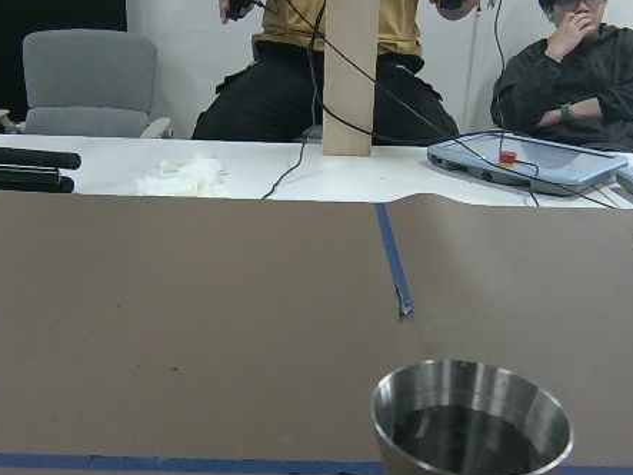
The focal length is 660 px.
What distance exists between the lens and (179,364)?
0.388 m

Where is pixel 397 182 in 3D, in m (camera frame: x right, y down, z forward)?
(0.136, -0.092, 1.112)

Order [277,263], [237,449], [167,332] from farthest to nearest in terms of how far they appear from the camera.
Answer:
[277,263] > [167,332] > [237,449]

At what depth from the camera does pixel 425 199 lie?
665 millimetres

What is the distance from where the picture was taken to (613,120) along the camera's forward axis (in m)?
1.959

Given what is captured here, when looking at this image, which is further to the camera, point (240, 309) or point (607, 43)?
point (607, 43)

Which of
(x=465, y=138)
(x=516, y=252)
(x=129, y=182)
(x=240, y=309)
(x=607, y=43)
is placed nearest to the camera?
(x=240, y=309)

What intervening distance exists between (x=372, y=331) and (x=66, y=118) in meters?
1.999

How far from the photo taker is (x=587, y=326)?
443 mm

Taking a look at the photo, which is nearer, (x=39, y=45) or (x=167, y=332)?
(x=167, y=332)

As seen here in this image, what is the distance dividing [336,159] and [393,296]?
2.579ft

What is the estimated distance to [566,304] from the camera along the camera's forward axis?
47.5cm

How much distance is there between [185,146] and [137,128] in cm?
95.5

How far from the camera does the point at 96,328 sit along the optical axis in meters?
0.425

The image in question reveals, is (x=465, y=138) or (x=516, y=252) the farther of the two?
(x=465, y=138)

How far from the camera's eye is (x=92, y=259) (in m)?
0.526

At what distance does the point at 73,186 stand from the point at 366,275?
0.644m

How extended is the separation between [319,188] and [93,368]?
2.368 ft

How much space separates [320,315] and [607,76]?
1897mm

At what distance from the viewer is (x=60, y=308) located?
0.449 m

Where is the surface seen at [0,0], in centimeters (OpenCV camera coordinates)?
(-102.7, -76.9, 220.1)

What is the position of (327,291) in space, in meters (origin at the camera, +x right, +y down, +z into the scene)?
(0.008, 0.039, 0.485)

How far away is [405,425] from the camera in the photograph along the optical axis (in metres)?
0.171
